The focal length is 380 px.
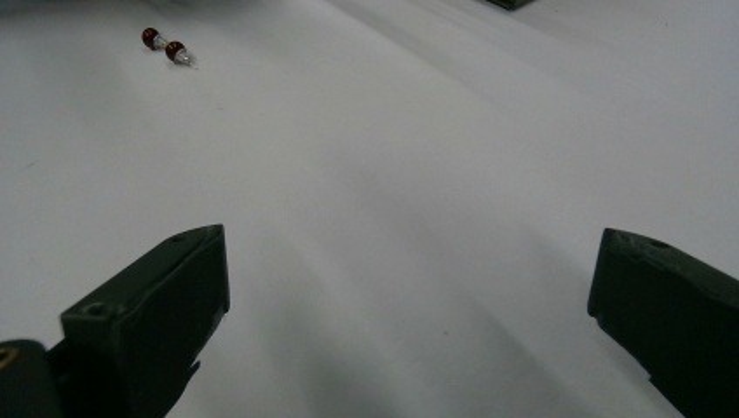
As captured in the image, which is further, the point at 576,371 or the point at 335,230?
the point at 335,230

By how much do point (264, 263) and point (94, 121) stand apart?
5.23 inches

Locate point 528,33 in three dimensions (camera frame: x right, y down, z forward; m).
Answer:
(0.091, -0.100, 0.215)

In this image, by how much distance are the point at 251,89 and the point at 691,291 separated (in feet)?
0.638

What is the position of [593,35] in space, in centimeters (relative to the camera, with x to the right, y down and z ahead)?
(12.6, -9.7, 21.0)

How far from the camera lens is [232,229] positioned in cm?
14.8

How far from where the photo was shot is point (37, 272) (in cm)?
14.2

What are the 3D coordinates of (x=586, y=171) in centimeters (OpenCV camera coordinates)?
(8.9, -1.5, 15.4)

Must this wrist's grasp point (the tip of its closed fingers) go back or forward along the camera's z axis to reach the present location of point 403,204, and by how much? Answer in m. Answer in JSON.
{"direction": "forward", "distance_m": 0.037}

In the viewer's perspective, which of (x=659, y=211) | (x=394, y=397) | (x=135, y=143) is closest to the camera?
(x=394, y=397)

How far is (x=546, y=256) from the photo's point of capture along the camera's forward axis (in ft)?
0.436

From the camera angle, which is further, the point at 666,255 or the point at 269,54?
the point at 269,54

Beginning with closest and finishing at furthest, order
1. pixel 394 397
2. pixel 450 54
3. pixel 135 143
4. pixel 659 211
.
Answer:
pixel 394 397
pixel 659 211
pixel 135 143
pixel 450 54

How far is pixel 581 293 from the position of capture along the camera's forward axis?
0.408ft

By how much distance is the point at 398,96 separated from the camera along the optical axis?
18.9cm

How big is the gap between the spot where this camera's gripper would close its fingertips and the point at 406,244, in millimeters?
28

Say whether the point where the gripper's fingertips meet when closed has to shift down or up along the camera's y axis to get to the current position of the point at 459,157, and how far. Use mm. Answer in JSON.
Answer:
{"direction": "up", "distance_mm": 28}

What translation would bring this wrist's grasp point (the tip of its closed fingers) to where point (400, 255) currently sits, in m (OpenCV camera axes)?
(0.002, 0.010, 0.025)

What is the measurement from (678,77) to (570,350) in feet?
0.520

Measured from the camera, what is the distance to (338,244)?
141mm

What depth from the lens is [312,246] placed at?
14.2 cm

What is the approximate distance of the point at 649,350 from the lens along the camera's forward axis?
75 millimetres

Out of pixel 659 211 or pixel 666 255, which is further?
pixel 659 211

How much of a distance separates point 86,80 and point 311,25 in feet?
0.438

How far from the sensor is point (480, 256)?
0.135m

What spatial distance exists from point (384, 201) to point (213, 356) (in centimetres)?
8.1

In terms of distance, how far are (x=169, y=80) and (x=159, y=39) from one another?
0.125 ft
